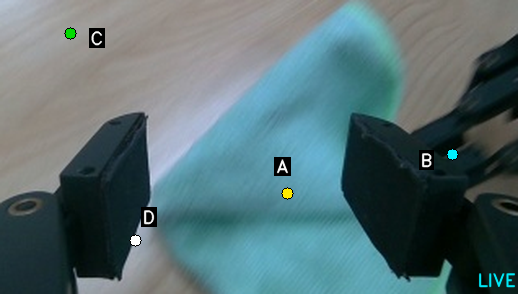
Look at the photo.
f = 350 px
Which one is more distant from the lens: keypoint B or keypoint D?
Keypoint B is further away.

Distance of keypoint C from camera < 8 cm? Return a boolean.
false

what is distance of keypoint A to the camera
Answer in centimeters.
Close to 18.5 cm.

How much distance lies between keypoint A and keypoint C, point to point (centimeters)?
It comes to 15.4 cm.

